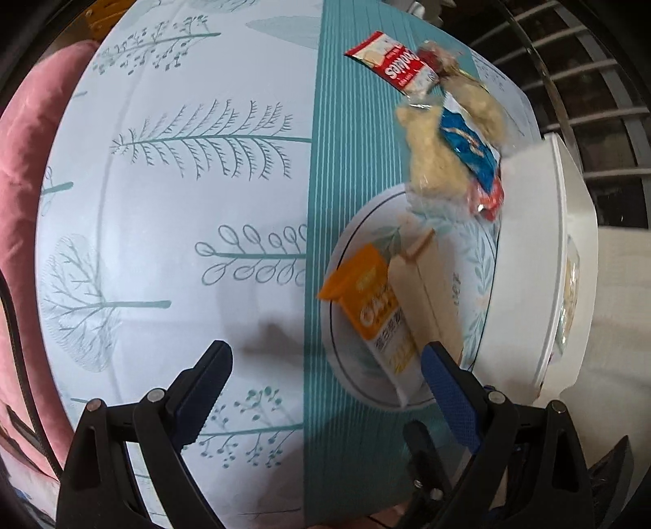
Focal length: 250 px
Point to the leaf-print cloth, then give the depth in centimetres. It may not be in the frame, in which case answer "n/a". Answer: [183, 203], 13.7 centimeters
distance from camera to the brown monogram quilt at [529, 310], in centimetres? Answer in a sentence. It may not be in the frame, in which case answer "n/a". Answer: n/a
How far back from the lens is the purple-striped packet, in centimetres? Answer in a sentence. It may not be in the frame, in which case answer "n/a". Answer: n/a
How far does the surface at [322, 241] sit from the blue packet at [467, 147], in centimetres? Tell me briefly. It may not be in the frame, in which case answer "n/a". Answer: Roughly 13.3 centimeters.
